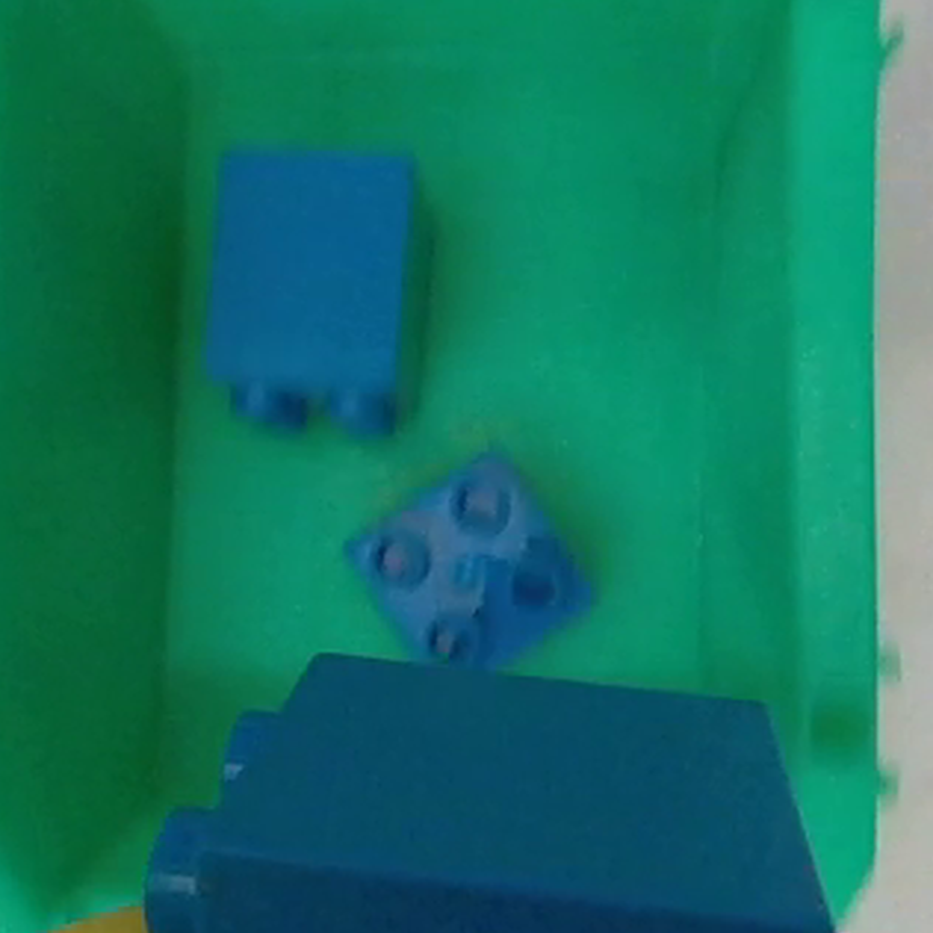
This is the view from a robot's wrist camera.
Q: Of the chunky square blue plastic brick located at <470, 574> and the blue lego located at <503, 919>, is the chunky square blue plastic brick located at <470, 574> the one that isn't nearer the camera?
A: Yes
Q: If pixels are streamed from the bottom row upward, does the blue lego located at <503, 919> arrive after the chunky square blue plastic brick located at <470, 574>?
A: No
